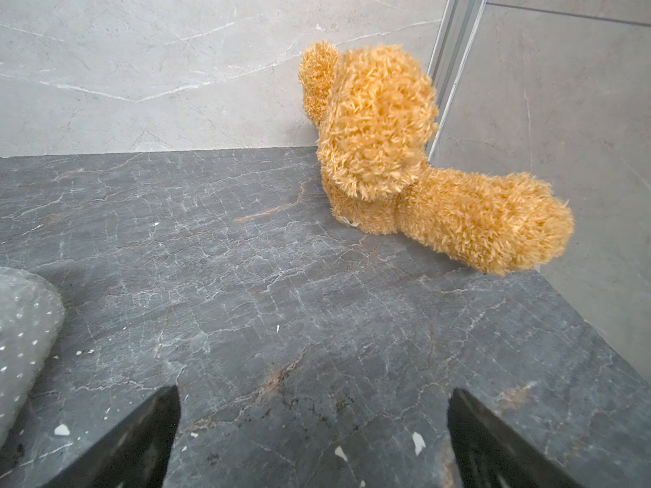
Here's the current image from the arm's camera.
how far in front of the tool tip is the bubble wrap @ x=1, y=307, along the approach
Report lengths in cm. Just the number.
5.8
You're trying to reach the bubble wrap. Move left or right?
left
